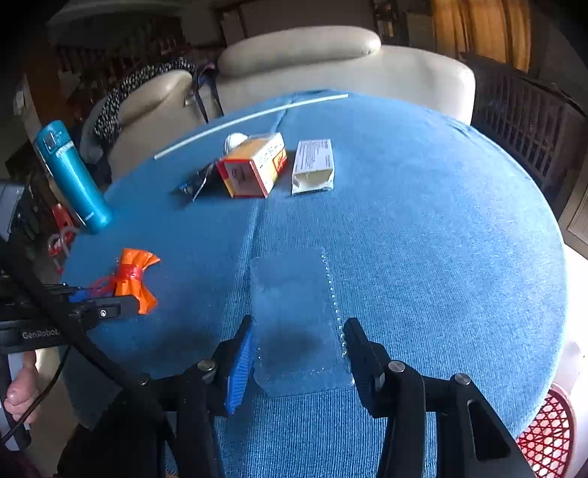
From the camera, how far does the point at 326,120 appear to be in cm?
41.6

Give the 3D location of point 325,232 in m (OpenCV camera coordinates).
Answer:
(0.026, -0.006, 0.195)

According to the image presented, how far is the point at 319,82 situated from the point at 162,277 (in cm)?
70.5

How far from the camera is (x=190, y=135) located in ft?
1.824

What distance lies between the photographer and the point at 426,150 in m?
0.283

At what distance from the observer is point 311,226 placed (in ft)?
0.667

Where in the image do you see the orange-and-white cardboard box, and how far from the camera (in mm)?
[253, 170], 227 mm

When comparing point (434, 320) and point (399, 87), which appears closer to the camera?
point (434, 320)

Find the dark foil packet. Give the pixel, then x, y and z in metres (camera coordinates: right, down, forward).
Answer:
(195, 185), at (-0.140, -0.078, 0.303)

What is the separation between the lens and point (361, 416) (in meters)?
0.094

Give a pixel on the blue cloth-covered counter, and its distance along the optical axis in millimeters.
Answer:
[426, 258], 158 millimeters

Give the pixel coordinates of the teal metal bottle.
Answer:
(73, 179)

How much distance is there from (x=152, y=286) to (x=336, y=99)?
618mm

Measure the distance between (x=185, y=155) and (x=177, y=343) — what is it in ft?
1.346

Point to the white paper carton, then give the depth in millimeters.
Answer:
[313,166], 244 millimeters

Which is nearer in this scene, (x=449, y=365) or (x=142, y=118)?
(x=449, y=365)

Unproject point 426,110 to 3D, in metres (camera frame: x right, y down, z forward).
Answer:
(0.326, -0.333, 0.445)

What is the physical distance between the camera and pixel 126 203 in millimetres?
347

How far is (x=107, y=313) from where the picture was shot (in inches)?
5.13

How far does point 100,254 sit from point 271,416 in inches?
12.63

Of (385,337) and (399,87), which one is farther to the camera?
(399,87)

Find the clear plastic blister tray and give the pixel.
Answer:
(298, 326)

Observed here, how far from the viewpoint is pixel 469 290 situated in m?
0.131
